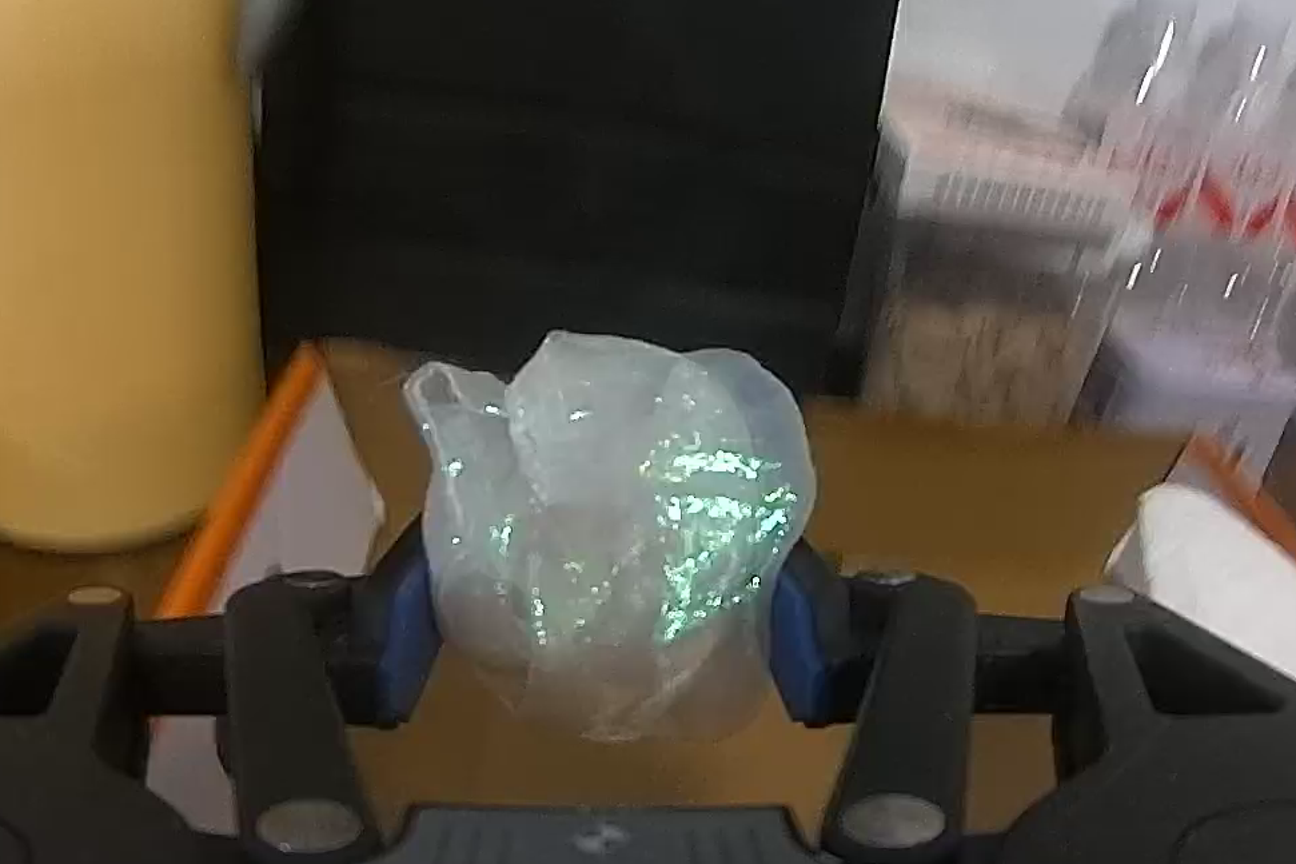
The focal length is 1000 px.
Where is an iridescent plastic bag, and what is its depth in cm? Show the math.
Pixel: (614, 504)
Opposite edges: (428, 561), (809, 510)
Apparent span = √((809 - 428)² + (561 - 510)²) = 384 px
True span ≈ 5.0 cm
Depth = focal length · true span / apparent span = 1000 · 5.0 / 384 = 13.0 cm
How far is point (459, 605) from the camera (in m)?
0.117
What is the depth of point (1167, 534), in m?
0.185
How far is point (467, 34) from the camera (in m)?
0.388
